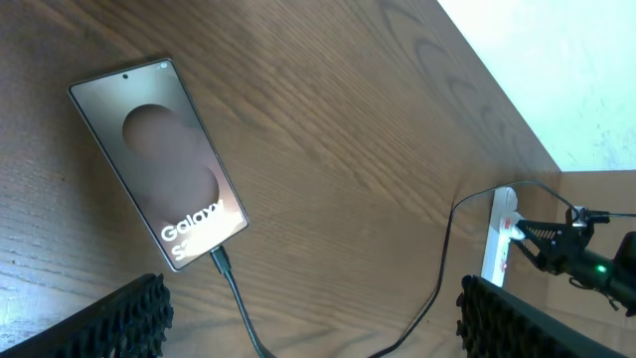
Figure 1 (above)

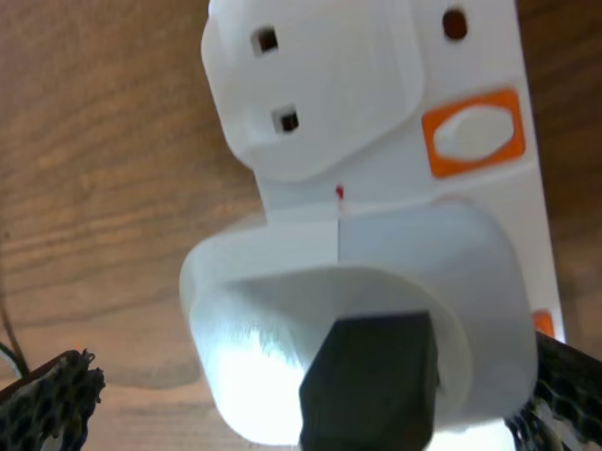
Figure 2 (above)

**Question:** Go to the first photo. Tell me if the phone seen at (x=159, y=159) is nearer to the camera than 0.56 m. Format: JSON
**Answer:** {"answer": true}

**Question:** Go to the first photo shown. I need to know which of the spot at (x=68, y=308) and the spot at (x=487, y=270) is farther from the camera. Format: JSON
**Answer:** {"answer": "spot at (x=487, y=270)"}

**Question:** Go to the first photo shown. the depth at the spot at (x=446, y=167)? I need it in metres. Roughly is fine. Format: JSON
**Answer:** {"answer_m": 0.56}

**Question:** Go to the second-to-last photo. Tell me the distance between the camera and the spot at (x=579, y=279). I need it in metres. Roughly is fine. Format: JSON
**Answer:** {"answer_m": 0.54}

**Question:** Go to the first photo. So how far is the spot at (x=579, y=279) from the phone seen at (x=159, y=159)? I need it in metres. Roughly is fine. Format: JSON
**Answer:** {"answer_m": 0.67}

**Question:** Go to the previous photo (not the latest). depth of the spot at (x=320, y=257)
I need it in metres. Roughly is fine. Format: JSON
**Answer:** {"answer_m": 0.38}

